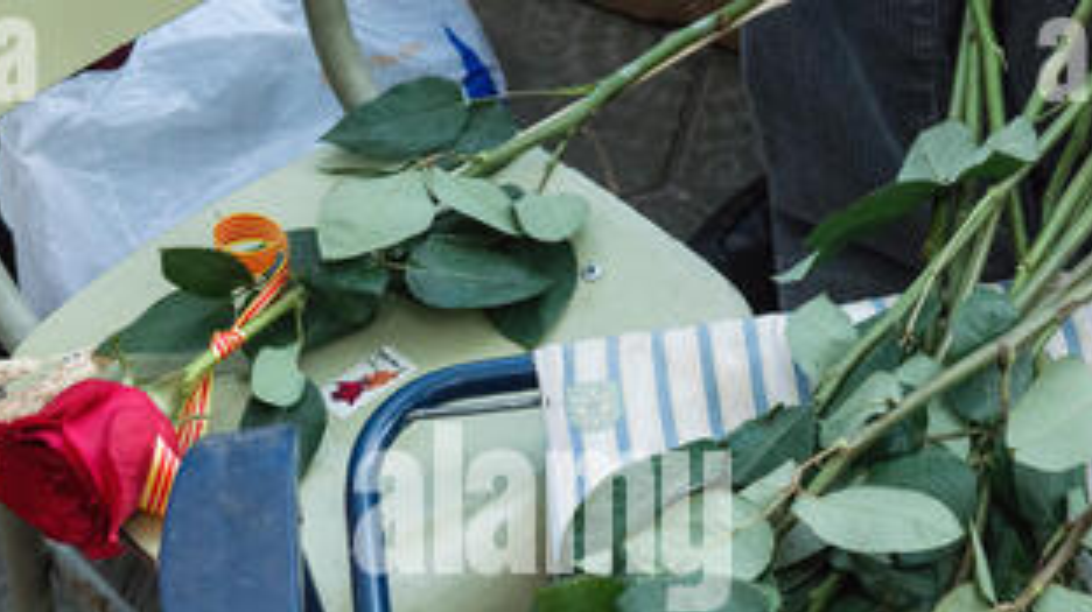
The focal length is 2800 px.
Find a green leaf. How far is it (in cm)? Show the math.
Location: (880, 519)
Endpoints: (796, 512), (960, 526)
Size in the image = √((960 − 796)² + (526 − 512)²) = 165 px
Physical size ≈ 5.8 cm
Distance = focal length × physical size ÷ size in the image = 2800 × 5.8 ÷ 165 = 98.4 cm
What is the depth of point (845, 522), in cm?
98.4
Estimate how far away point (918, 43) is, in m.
1.54
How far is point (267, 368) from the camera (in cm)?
124.8
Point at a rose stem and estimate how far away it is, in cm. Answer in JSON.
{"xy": [1044, 316], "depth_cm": 102.3}
